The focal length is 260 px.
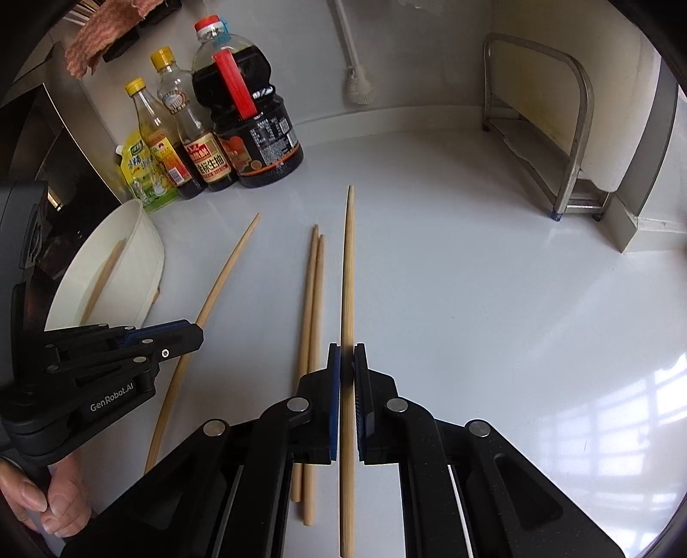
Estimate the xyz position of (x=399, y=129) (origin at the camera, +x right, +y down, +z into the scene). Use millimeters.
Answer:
(82, -249, 341)

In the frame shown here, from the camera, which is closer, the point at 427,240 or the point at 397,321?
the point at 397,321

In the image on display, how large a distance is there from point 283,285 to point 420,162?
219 mm

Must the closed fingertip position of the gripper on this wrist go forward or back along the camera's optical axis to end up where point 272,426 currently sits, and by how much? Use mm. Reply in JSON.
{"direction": "back", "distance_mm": 62}

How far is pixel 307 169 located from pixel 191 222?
0.624 ft

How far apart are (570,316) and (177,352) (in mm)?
285

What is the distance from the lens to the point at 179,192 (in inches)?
14.55

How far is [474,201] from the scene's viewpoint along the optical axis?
234 mm

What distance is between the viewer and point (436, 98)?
0.296 meters

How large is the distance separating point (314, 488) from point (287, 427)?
108mm

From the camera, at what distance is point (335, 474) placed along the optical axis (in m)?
0.139

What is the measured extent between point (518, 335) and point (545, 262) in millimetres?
80

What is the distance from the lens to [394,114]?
322mm

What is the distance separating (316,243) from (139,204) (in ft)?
0.854

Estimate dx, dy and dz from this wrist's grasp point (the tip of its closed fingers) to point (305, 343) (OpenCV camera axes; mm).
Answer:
(-30, 0, 60)

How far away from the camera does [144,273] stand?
0.236 metres

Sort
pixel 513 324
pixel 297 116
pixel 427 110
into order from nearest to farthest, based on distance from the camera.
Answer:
pixel 513 324 < pixel 427 110 < pixel 297 116

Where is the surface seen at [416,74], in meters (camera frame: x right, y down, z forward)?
(0.101, -0.308, 0.269)

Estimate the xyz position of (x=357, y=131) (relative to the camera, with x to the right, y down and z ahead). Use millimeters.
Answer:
(20, -246, 351)

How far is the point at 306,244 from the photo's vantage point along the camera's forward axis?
9.83 inches

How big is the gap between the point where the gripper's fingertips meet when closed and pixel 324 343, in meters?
0.063

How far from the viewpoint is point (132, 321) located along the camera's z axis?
0.221m

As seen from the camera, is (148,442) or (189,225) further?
(189,225)

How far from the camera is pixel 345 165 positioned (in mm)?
314

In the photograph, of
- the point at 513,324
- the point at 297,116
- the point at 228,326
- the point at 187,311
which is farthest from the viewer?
the point at 297,116

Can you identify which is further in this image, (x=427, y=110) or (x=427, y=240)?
(x=427, y=110)

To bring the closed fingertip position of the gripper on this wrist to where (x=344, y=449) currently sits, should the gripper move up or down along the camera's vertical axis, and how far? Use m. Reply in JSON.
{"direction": "down", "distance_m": 0.033}
